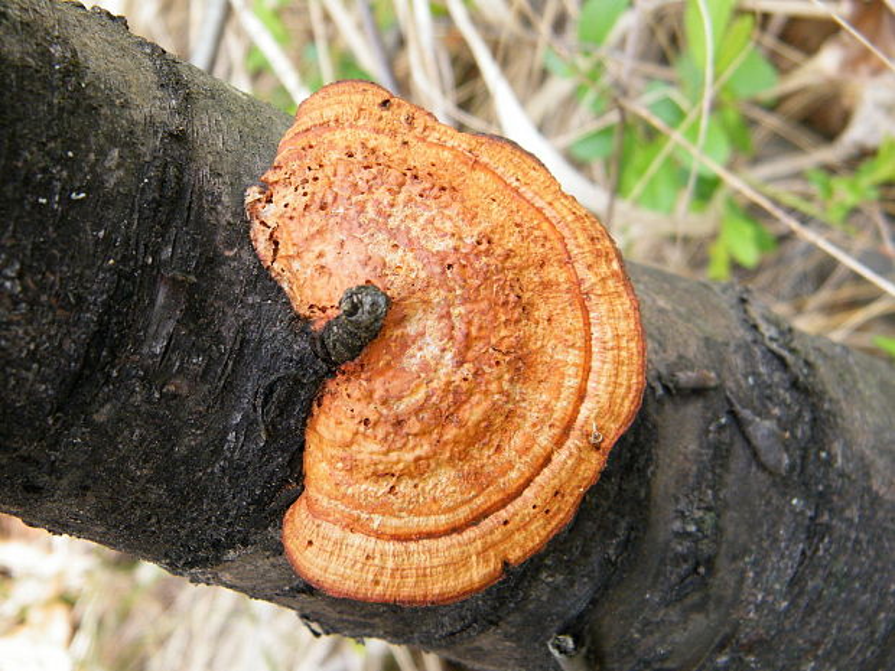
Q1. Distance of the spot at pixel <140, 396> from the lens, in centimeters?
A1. 16 centimeters

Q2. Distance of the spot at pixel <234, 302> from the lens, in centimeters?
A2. 16 centimeters

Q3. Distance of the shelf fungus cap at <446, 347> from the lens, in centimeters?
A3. 16 centimeters

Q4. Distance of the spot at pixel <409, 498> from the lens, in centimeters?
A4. 17 centimeters

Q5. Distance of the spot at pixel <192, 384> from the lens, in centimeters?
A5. 16 centimeters

